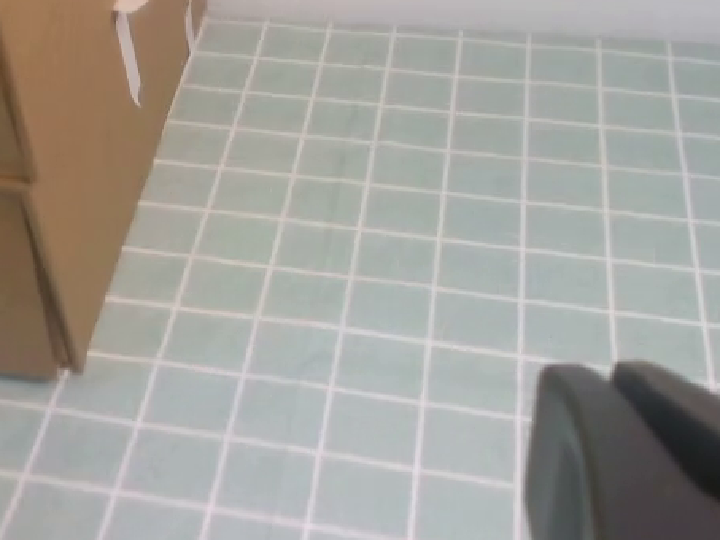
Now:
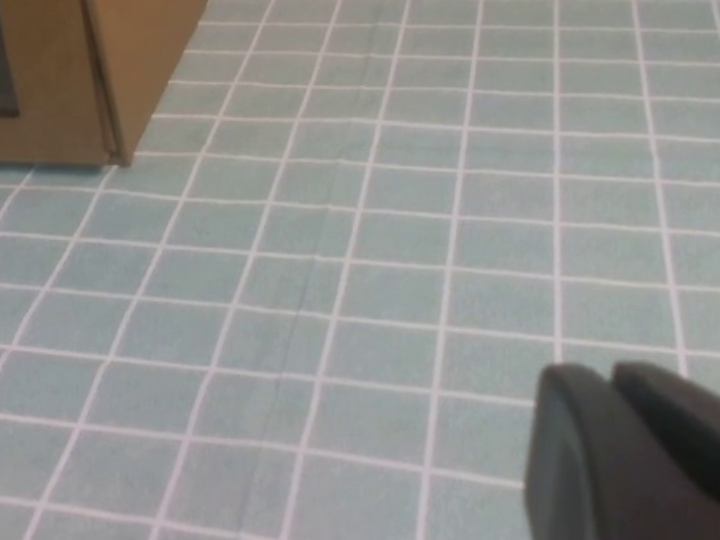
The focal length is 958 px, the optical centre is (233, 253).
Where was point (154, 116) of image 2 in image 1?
[107, 300]
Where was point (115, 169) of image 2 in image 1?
[66, 377]
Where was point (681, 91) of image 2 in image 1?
[645, 304]
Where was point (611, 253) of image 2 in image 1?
hidden
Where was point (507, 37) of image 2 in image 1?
[473, 209]
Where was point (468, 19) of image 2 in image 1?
[433, 180]
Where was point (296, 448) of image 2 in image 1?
out of view
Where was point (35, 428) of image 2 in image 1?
out of view
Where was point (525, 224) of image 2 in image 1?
[485, 487]
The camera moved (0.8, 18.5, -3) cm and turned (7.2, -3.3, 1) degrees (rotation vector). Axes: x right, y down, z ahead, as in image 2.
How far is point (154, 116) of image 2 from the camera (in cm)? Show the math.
In image 1: (107, 300)
Lens distortion: small
Without the rotation = (107, 300) rotated by (-7.2, 3.3, -1) degrees = (163, 423)
Parallax in y = 423 - 116 = 307 px
Pixels from centre = 423 - 253 = 170 px
Depth = (focal length × move down - pixels from centre × move ahead) / parallax = (958 × 18.5 - 170 × (-3)) / 307 = (17723 - (-510)) / 307 = 18233 / 307 = 59.4 cm
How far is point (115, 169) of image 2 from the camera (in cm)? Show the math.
In image 1: (66, 377)
Lens distortion: small
Without the rotation = (66, 377) rotated by (-7.2, 3.3, -1) degrees = (122, 503)
Parallax in y = 503 - 169 = 334 px
Pixels from centre = 503 - 253 = 250 px
Depth = (focal length × move down - pixels from centre × move ahead) / parallax = (958 × 18.5 - 250 × (-3)) / 334 = (17723 - (-750)) / 334 = 18473 / 334 = 55.3 cm
